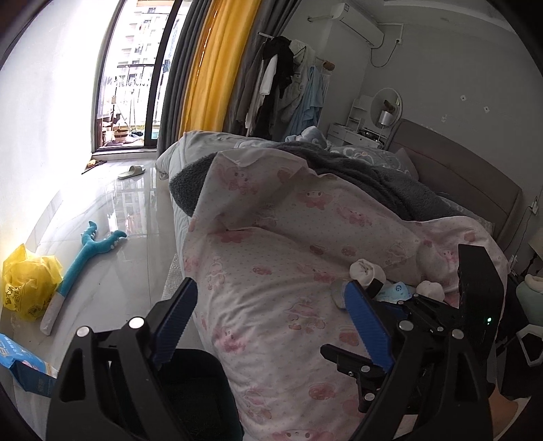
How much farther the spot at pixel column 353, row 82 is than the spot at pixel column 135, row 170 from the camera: 68.5 centimetres.
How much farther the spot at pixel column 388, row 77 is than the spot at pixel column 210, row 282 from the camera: 144.2 centimetres.
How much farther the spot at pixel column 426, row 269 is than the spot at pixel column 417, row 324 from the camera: 21.3 centimetres.
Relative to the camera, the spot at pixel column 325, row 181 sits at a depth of 43.3 centimetres.
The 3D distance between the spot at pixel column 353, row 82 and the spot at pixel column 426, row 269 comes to 266.9 centimetres.
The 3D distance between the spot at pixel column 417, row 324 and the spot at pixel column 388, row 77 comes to 283.4 centimetres.
